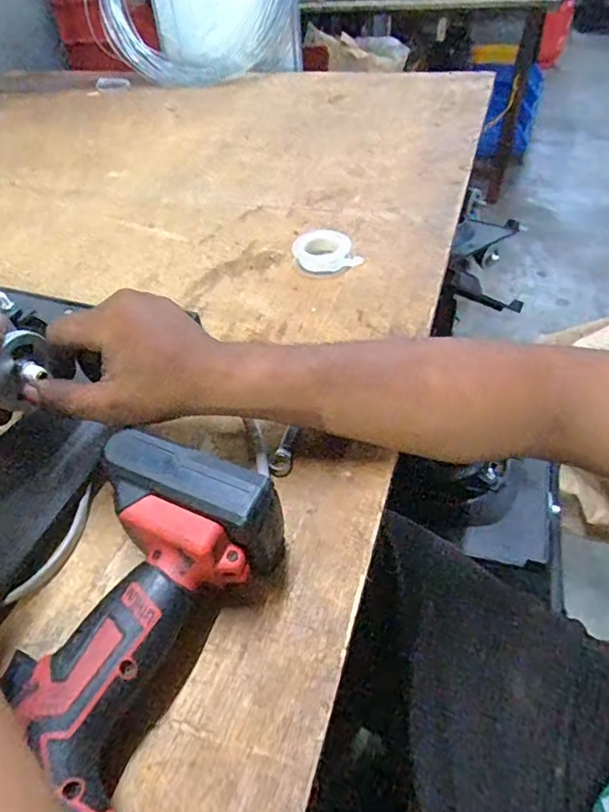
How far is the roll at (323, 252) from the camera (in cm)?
56.7
